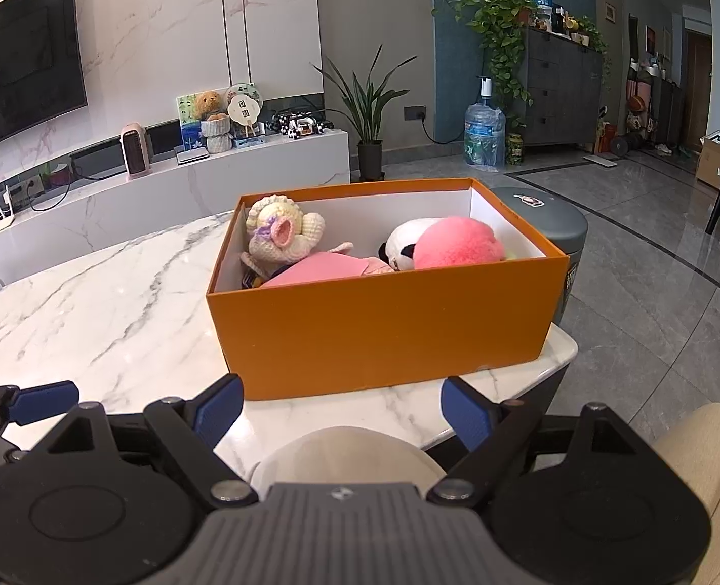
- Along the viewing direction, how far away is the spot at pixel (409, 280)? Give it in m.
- I'd say 0.264 m.
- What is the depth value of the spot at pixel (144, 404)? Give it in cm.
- The camera is 30.7 cm from the spot at pixel (144, 404).
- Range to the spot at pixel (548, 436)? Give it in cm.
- Around 8.1 cm.
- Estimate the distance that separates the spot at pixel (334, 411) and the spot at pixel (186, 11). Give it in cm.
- I get 184.1 cm.
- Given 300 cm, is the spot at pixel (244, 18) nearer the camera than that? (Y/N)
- Y
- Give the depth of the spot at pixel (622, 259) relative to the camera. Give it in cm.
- 126.6 cm, roughly.
